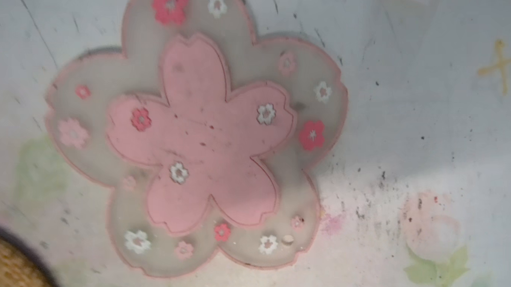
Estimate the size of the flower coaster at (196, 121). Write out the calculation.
Actual size: about 14.3 cm
Edges: (108, 53), (314, 235)
Size in the image = sqrt((314 - 108)^2 + (235 - 53)^2) = 275 px
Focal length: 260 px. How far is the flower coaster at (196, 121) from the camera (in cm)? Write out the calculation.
Depth = focal length * actual size / size in the image = 260 * 14.3 / 275 = 13.5 cm
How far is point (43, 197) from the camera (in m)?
0.144
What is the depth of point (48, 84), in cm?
13.3
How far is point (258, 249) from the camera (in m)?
0.152
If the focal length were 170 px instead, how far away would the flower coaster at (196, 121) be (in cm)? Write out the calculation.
Depth = focal length * actual size / size in the image = 170 * 14.3 / 275 = 8.8 cm
